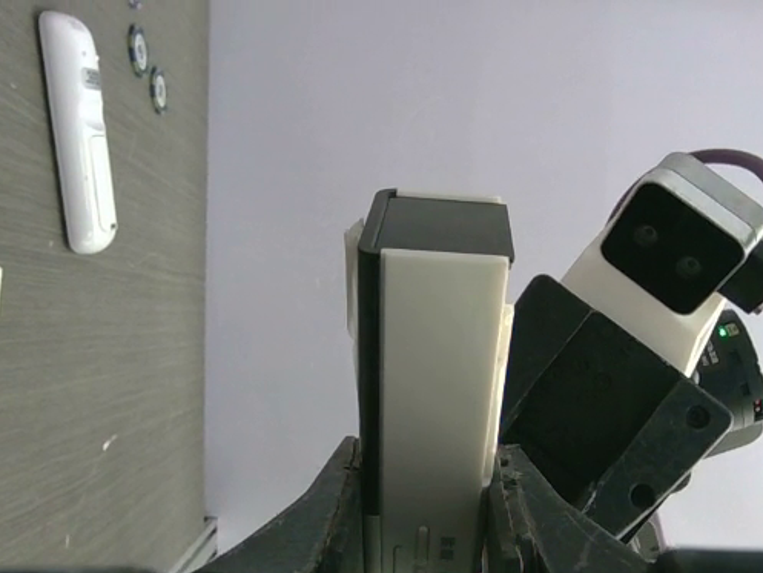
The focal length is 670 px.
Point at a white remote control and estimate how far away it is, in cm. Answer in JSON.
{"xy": [71, 60], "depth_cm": 39.6}
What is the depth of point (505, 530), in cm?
9.3
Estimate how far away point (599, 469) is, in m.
0.218
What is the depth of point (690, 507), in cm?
91.1
